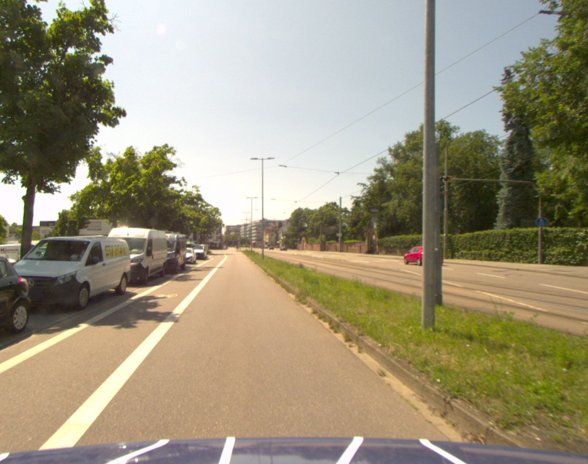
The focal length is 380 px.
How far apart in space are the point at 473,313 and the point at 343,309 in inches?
153

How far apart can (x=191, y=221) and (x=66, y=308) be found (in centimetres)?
4073

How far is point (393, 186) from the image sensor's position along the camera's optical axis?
5272cm

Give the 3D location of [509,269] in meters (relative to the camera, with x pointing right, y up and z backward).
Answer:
(12.68, -2.33, -25.33)

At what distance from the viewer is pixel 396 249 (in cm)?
5046

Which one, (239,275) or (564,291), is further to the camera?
(239,275)

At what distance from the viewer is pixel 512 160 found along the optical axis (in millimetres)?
32771

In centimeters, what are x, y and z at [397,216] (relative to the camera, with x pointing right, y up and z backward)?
(1290, 198, -5266)

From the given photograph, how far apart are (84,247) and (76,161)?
132 inches

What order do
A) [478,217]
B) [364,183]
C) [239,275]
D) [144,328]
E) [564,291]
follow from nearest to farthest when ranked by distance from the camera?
[144,328] → [564,291] → [239,275] → [478,217] → [364,183]

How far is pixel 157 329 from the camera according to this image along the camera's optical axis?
730 cm

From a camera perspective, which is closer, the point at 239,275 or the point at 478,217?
the point at 239,275

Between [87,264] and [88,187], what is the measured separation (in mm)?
13631

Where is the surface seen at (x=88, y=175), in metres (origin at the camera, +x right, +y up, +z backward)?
(-10.70, 2.96, -18.22)

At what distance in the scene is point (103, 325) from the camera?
7.64 m

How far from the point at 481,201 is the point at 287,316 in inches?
1680

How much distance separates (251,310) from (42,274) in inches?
203

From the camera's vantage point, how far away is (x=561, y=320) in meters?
9.59

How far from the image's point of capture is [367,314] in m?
8.17

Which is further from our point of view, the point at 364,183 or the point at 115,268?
the point at 364,183

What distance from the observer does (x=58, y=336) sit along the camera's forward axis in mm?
6692

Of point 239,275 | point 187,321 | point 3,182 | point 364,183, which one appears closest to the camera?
point 187,321

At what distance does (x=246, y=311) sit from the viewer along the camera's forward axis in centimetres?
942
